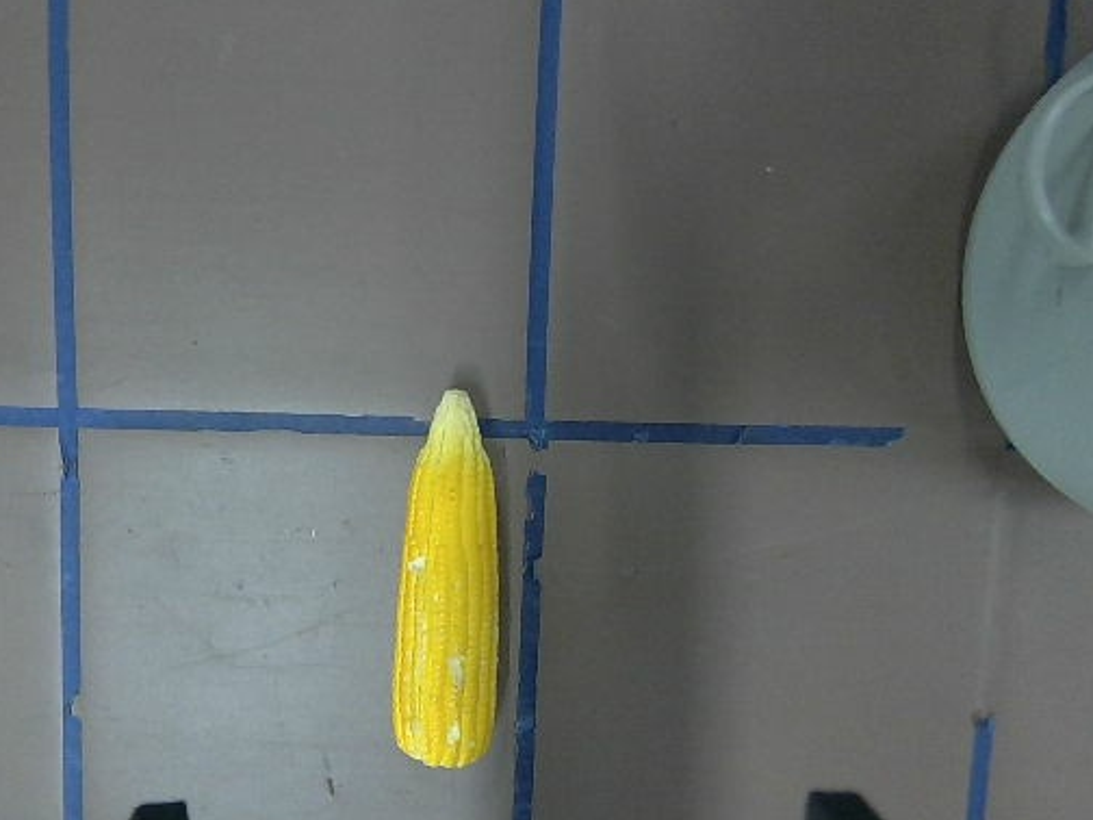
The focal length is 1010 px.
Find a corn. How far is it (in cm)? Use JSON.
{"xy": [445, 608], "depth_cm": 46.8}
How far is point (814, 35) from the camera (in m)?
0.479
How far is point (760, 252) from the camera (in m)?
0.492
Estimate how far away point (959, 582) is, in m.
0.512
